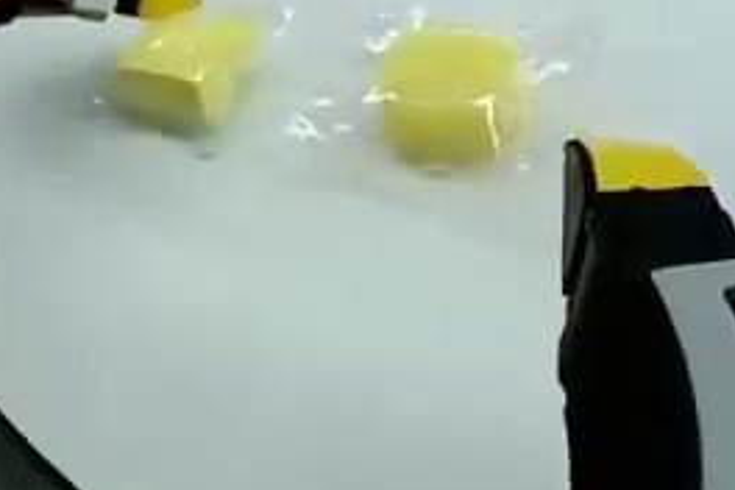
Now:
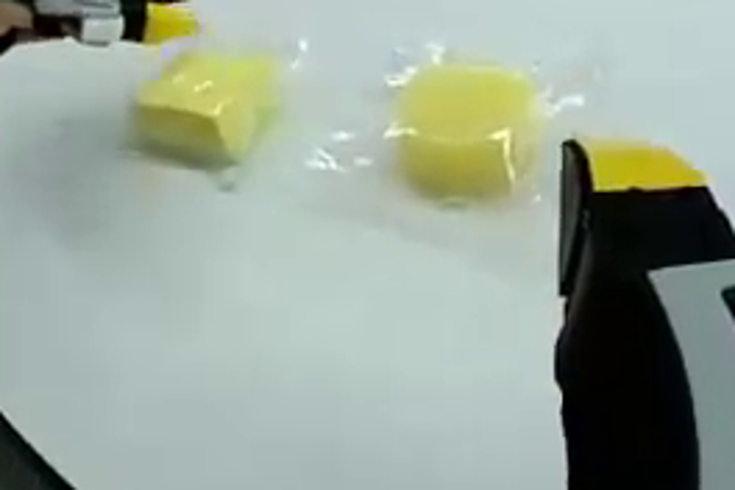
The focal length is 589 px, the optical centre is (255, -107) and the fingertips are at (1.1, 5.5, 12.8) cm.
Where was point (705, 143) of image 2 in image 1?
[695, 113]
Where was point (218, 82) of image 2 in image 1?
[200, 47]
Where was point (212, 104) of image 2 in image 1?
[193, 69]
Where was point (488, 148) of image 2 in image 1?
[471, 114]
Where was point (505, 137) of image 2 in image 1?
[488, 104]
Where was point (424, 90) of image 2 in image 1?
[405, 54]
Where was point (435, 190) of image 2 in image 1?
[417, 157]
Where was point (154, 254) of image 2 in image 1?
[135, 224]
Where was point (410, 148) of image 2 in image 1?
[392, 115]
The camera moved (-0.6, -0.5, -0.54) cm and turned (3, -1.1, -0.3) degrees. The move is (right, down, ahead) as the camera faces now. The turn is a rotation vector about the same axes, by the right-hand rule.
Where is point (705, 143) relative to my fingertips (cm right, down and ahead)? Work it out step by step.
Same point in image 1: (695, 113)
Lens distortion: too large to triangulate
Estimated depth ≈ 21.3 cm
Right of the camera ≈ 22.9 cm
Down from the camera ≈ 12.7 cm
Offset = (right, down, depth) - fingertips = (22.9, 12.7, 21.3) - (1.1, 5.5, 12.8) = (21.8, 7.2, 8.5) cm
Between the fingers? no
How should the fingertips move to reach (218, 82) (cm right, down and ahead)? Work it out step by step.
Same point in image 1: (200, 47)
Lens distortion: small
Corrected for the turn = (200, 47) rotated by (-3, 1.1, 0.3) degrees = (210, 80)
Parallax in x = 210 - 218 = -8 px, too small to triangulate
Estimated depth ≈ 38.3 cm
Right of the camera ≈ -2.5 cm
Down from the camera ≈ 12.8 cm
Offset = (right, down, depth) - fingertips = (-2.5, 12.8, 38.3) - (1.1, 5.5, 12.8) = (-3.6, 7.3, 25.5) cm
Between the fingers? no
